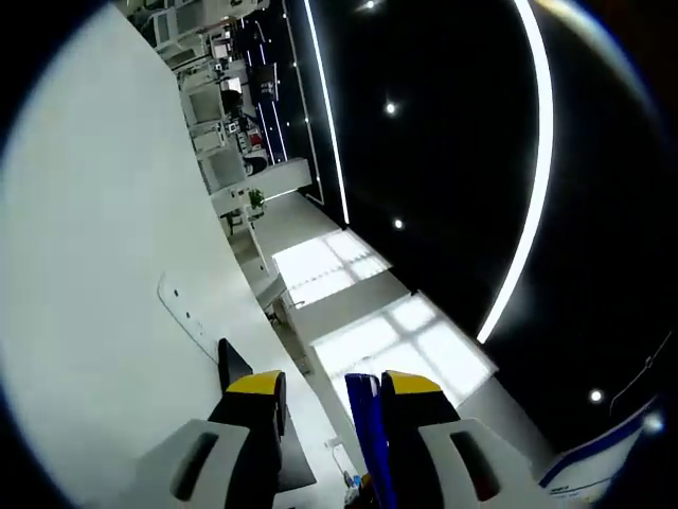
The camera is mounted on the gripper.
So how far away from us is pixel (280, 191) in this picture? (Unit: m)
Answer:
About 5.916 meters
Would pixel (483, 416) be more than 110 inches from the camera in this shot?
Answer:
No
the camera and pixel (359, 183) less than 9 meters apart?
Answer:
Yes
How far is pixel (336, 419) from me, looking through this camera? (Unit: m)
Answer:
About 2.025 meters
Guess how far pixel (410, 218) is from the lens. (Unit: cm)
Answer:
About 322.8 centimeters
